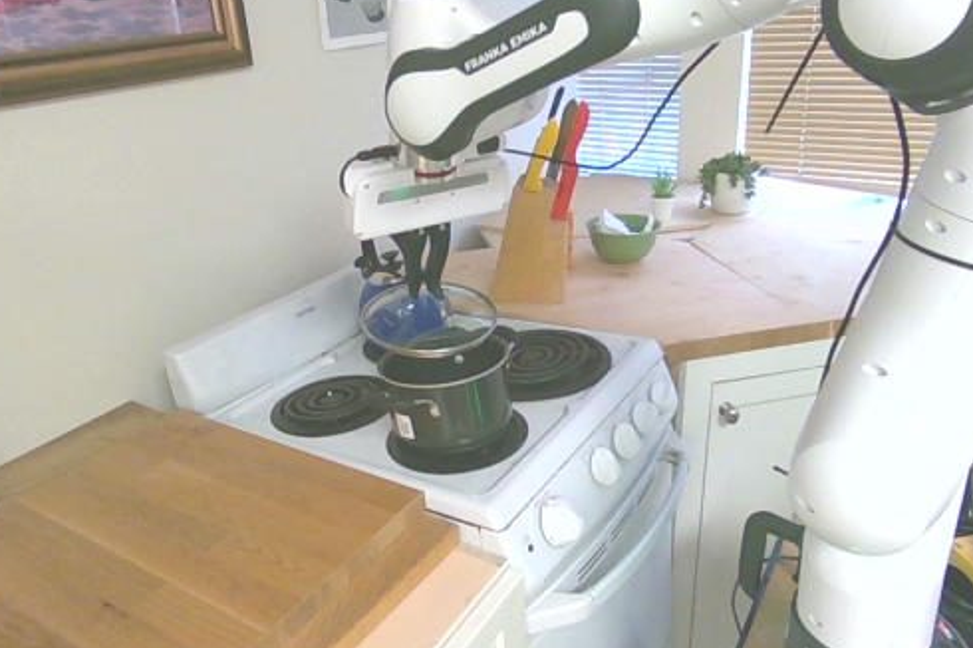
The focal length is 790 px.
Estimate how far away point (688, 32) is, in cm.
59.9
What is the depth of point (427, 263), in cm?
94.4
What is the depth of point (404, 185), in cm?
86.8
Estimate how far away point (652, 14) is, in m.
0.588
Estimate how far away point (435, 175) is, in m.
0.866
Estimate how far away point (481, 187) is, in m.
0.918
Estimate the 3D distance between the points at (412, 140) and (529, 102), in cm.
12.7
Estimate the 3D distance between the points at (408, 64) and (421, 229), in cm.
24.9
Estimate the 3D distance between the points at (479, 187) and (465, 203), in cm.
2.4
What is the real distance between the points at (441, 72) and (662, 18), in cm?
18.6
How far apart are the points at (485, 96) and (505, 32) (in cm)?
5.3
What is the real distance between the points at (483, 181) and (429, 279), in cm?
13.3
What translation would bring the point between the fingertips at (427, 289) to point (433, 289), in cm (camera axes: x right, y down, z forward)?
0.8, 0.1, -1.1
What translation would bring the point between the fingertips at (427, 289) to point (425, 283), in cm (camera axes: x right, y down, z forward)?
-0.2, -0.6, -2.1
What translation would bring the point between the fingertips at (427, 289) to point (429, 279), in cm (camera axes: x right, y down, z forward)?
0.3, -1.1, -2.1
